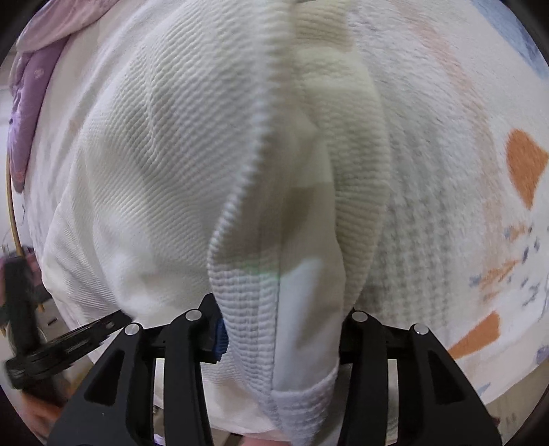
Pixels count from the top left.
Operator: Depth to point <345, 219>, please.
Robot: 0.072 meters
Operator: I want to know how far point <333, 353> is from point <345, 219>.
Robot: 0.050 meters
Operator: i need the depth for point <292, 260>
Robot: 0.064 meters
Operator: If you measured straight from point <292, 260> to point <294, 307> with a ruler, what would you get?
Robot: 0.016 meters
